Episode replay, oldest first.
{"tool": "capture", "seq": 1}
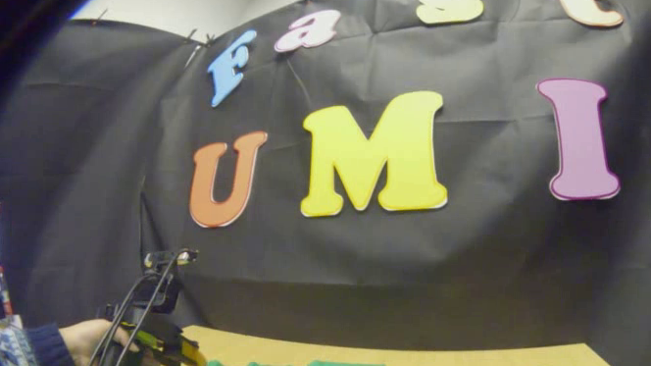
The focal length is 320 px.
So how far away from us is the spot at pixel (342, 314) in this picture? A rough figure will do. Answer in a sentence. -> The picture puts the spot at pixel (342, 314) at a depth of 65 cm.
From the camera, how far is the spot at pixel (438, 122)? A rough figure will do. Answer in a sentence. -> The camera is separated from the spot at pixel (438, 122) by 66 cm.
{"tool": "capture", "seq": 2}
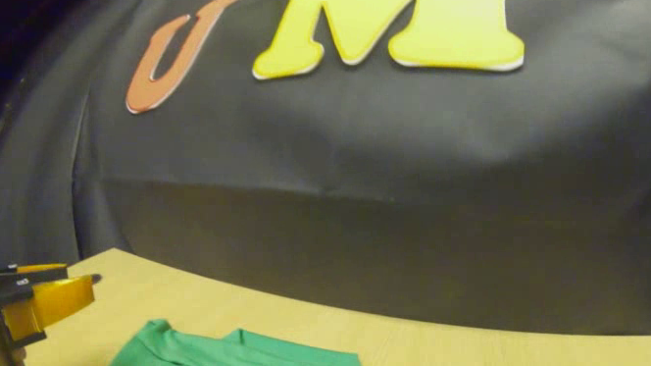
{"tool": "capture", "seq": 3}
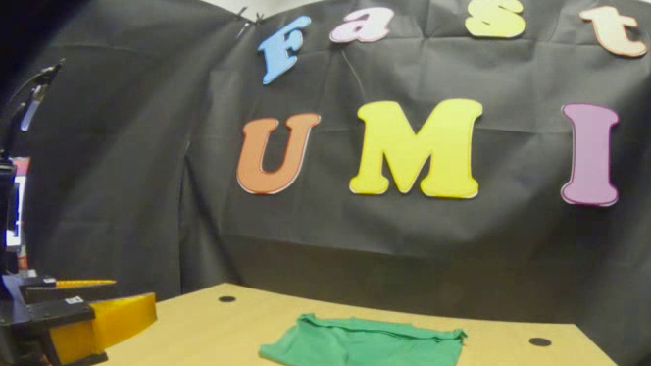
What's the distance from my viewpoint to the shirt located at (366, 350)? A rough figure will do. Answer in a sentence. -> The camera sees the shirt located at (366, 350) at a depth of 52 cm.
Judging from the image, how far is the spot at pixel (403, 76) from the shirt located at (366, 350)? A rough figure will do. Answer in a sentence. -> A straight line from the spot at pixel (403, 76) to the shirt located at (366, 350) would be 85 cm long.
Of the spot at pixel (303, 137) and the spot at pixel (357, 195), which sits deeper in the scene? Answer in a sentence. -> In this photo, of the spot at pixel (303, 137) and the spot at pixel (357, 195), the more distant one is the spot at pixel (303, 137).
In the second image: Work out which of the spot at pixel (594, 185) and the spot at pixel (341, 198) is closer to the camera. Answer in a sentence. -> Checking the spot at pixel (594, 185) against the spot at pixel (341, 198), the one with less depth is the spot at pixel (594, 185).
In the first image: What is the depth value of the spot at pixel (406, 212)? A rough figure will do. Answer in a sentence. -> Looking through the camera, the spot at pixel (406, 212) is about 63 cm away.
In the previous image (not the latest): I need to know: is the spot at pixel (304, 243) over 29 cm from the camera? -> yes
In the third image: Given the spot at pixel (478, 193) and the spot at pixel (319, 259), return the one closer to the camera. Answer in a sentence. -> Of the spot at pixel (478, 193) and the spot at pixel (319, 259), the camera is closer to the spot at pixel (478, 193).
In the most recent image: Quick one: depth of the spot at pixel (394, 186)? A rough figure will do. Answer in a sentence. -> Relative to the camera, the spot at pixel (394, 186) sits at a depth of 82 cm.
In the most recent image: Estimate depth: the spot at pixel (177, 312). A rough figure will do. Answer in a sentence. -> The spot at pixel (177, 312) appears at a camera distance of 73 cm.
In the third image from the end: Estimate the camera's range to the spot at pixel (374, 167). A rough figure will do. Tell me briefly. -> The spot at pixel (374, 167) sits 70 cm from the camera.
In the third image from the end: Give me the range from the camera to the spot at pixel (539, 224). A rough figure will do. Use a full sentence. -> The distance between the camera and the spot at pixel (539, 224) comes out to 49 cm.
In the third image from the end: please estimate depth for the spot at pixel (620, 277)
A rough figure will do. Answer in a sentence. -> The depth at the spot at pixel (620, 277) is 38 cm.
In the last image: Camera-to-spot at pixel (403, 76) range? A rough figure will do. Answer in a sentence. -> The z-distance from the camera to the spot at pixel (403, 76) is 91 cm.
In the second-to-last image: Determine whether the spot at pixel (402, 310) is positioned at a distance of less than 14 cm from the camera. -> no
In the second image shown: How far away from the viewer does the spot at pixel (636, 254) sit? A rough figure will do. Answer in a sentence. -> Along the camera's viewing axis, the spot at pixel (636, 254) is 21 cm out.
